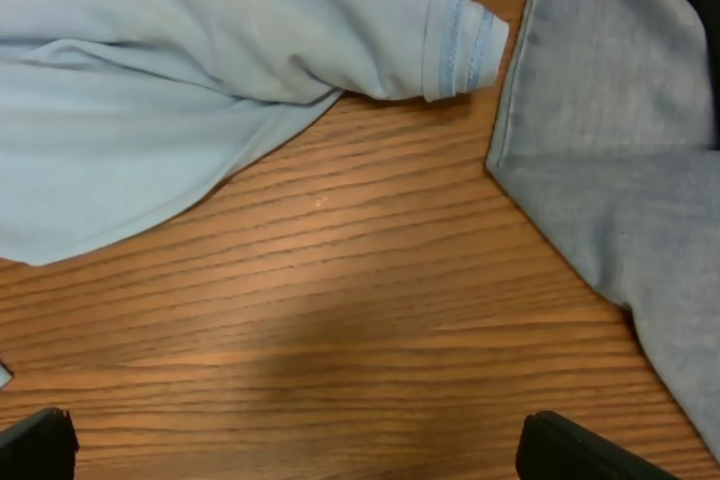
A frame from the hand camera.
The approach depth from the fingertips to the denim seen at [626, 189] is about 17.1 centimetres.
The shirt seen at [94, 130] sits 24.6 centimetres from the gripper's fingertips.
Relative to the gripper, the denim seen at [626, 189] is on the right.
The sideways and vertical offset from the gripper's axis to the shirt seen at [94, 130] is 12.0 centimetres left and 2.4 centimetres up.
